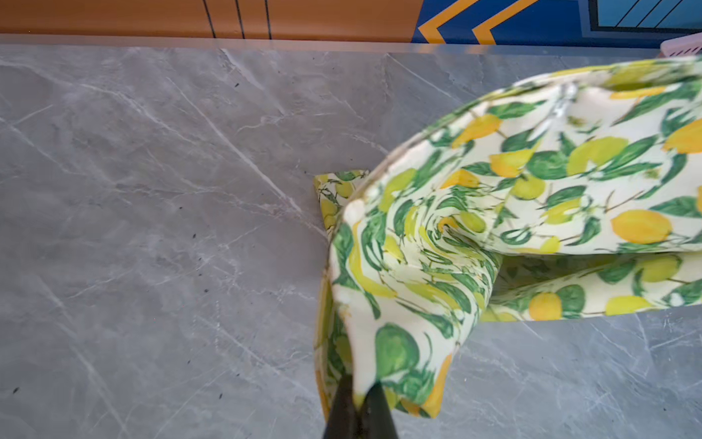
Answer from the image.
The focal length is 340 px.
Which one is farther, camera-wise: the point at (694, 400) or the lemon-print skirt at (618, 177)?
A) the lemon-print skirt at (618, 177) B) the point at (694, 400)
B
